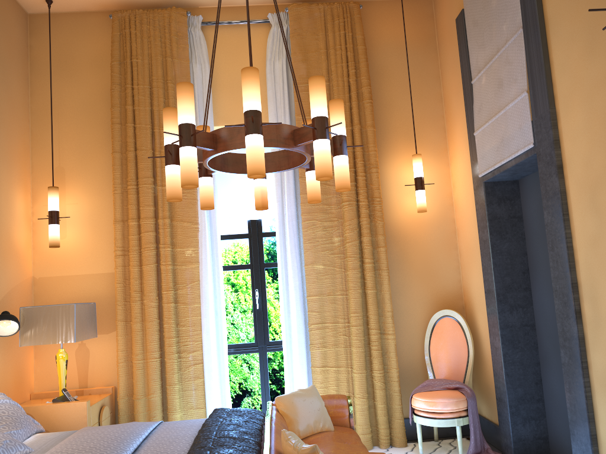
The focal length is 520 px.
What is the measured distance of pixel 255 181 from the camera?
3443mm

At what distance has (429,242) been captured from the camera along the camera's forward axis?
4.93 metres

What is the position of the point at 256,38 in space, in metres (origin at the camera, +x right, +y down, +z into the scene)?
(-0.45, -1.93, 5.06)

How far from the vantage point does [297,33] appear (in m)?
4.91

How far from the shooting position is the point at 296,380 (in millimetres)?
4613

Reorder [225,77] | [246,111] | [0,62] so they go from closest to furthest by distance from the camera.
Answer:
1. [246,111]
2. [0,62]
3. [225,77]

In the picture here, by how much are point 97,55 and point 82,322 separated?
99.9 inches

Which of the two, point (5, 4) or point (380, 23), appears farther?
point (380, 23)

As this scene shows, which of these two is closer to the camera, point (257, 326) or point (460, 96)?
point (460, 96)

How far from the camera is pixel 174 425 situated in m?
3.56

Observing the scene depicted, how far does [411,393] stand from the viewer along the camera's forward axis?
4463mm

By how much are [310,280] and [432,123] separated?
1.93 m

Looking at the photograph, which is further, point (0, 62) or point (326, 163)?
point (0, 62)

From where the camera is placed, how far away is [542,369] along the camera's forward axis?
4016 millimetres

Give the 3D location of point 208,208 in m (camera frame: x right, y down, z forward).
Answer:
(-0.60, -0.19, 3.34)

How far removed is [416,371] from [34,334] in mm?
3221

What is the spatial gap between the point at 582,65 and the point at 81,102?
4.15 m

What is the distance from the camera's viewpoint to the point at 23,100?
15.7ft

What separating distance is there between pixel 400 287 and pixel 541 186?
185cm

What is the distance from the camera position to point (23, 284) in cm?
454

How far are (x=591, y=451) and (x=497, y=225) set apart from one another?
1.77m

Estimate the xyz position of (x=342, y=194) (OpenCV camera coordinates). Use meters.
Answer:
(0.36, -0.40, 4.75)

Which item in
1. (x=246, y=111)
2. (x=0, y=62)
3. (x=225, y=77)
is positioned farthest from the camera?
(x=225, y=77)
